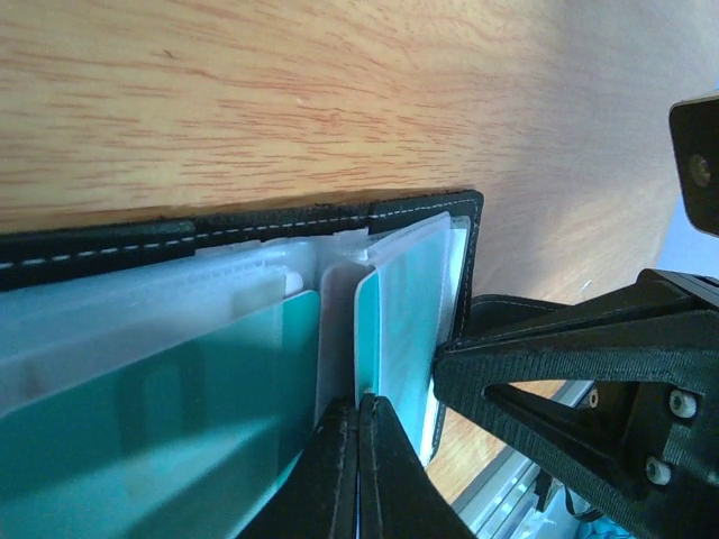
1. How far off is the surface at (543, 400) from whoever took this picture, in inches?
around 5.8 in
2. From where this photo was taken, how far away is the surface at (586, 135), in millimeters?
around 212 mm
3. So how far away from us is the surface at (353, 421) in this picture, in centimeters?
around 8.3 cm
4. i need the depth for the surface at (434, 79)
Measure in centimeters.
around 11.0 cm
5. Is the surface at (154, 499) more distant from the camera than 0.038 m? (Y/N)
Y
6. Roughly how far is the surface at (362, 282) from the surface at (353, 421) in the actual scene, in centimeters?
around 2.7 cm
